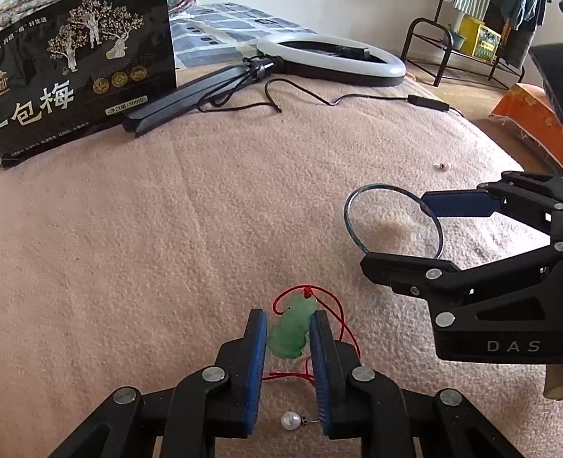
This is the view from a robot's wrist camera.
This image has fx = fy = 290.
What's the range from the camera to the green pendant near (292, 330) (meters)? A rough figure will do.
0.12 meters

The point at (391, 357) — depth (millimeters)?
134 millimeters

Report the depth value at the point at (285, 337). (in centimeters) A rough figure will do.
12 centimeters

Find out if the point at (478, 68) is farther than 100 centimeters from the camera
Yes

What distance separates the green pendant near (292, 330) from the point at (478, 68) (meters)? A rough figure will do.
2.95 meters

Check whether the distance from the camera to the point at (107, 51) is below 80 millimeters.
No

